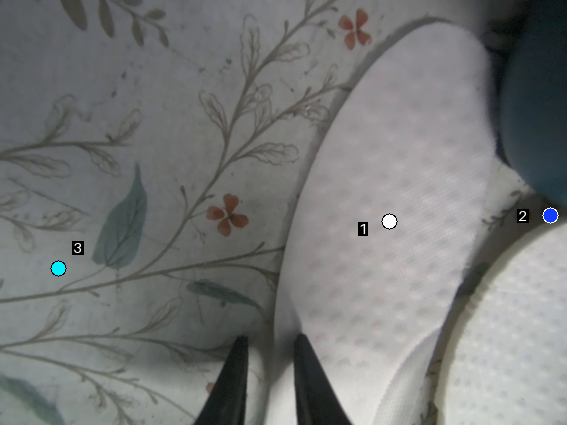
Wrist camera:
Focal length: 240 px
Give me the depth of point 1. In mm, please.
97 millimetres

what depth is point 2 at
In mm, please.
113 millimetres

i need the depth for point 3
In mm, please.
77 millimetres

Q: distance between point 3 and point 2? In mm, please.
200 millimetres

